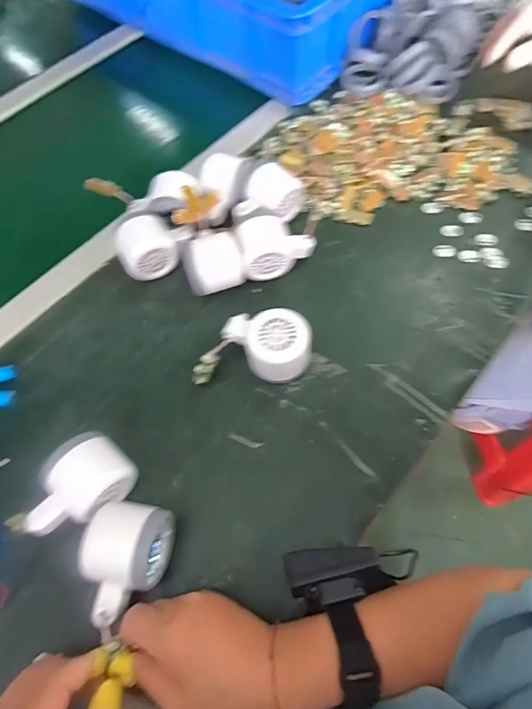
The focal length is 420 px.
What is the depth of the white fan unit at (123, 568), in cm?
33.1
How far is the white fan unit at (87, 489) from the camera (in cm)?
36.1
